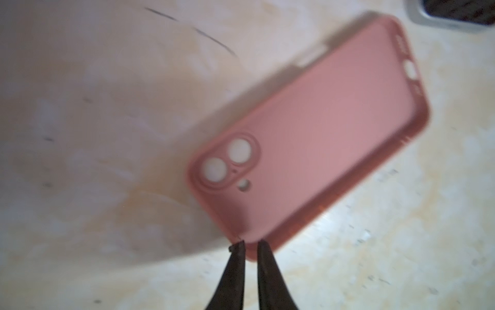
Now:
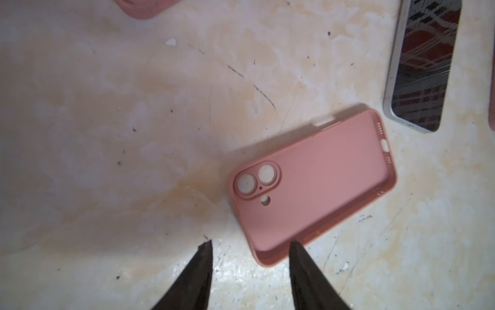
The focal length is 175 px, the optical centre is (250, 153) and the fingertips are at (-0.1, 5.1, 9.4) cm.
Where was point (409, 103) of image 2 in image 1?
out of view
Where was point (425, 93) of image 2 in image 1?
out of view
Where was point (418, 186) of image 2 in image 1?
[464, 115]
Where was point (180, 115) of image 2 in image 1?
[102, 104]
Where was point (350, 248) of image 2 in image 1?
[369, 215]
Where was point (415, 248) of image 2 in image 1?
[459, 195]
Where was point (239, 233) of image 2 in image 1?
[219, 230]
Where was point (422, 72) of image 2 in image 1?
out of view
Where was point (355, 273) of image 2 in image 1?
[378, 240]
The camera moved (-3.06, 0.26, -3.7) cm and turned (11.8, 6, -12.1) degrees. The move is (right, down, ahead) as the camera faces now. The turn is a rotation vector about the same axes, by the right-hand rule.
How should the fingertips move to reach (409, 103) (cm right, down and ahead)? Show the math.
Match in image 1: out of view, so can't triangulate
Depth ≈ 17.0 cm
Right of the camera ≈ 15.4 cm
Down from the camera ≈ -4.5 cm
From the fingertips = (right, down, depth) - fingertips = (15.4, -4.5, 17.0) - (-0.1, 5.1, 9.4) = (15.5, -9.6, 7.6) cm
Would closing now pinch that exact spot? no
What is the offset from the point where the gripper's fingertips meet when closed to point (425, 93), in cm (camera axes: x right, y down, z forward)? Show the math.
Match in image 1: out of view, so can't triangulate
Depth ≈ 17.6 cm
Right of the camera ≈ 17.6 cm
Down from the camera ≈ -5.6 cm
From the fingertips = (right, down, depth) - fingertips = (17.6, -5.6, 17.6) - (-0.1, 5.1, 9.4) = (17.7, -10.7, 8.2) cm
Would closing now pinch that exact spot? no
